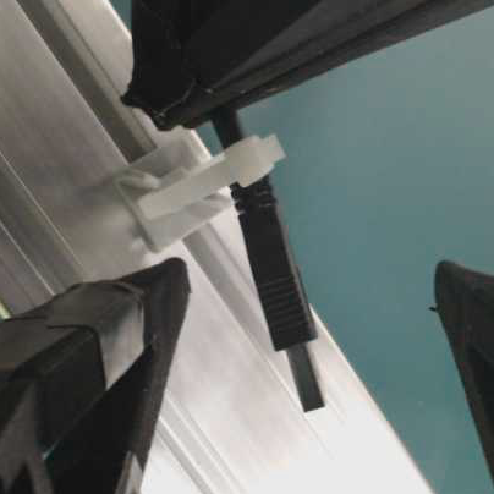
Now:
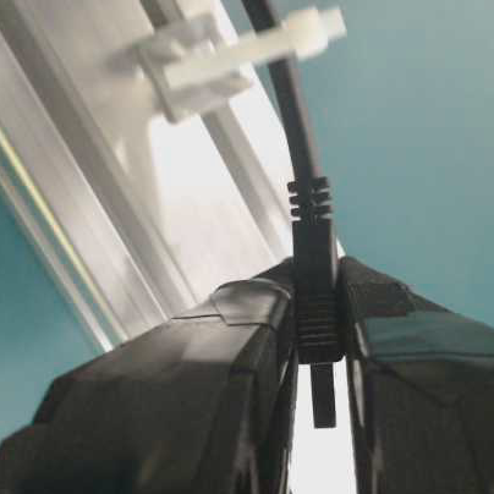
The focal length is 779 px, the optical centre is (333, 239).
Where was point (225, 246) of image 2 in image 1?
[218, 363]
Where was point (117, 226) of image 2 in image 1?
hidden
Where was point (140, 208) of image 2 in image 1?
hidden
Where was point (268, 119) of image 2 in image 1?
hidden
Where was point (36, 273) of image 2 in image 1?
hidden
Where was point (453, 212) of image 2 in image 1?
hidden
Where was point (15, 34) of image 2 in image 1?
out of view
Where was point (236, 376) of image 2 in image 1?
on the gripper
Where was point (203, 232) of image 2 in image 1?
[194, 353]
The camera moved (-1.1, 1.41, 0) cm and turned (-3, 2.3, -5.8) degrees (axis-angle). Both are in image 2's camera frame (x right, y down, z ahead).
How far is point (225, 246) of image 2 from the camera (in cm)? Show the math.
Same point in image 1: (218, 363)
Lens distortion: small
Without the rotation = (218, 363) rotated by (3, -2.3, 5.8) degrees = (177, 308)
Shift in y = 308 - 246 = 62 px
Pixels from centre = 308 - 239 = 69 px
Depth = (focal length * move down - pixels from centre * move ahead) / shift = (779 * 1.41 - 69 * 0) / 62 = (1098.39 - 0) / 62 = 1098.39 / 62 = 17.7 cm
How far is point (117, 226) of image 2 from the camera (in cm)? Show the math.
Same point in image 1: hidden, so can't triangulate
Depth ≈ 16.3 cm
